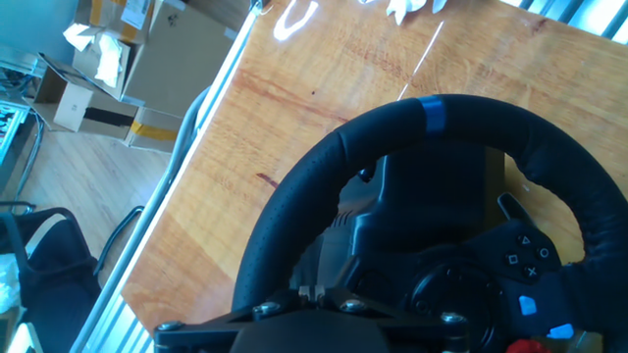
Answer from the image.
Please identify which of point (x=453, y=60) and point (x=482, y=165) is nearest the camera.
Pretty sure it's point (x=482, y=165).
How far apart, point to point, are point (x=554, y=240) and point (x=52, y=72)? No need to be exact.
Best guess: 1.74 m.
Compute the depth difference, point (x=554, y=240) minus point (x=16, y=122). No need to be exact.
Around -2.03 m, I think.
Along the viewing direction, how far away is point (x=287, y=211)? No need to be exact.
Maybe 0.24 m.
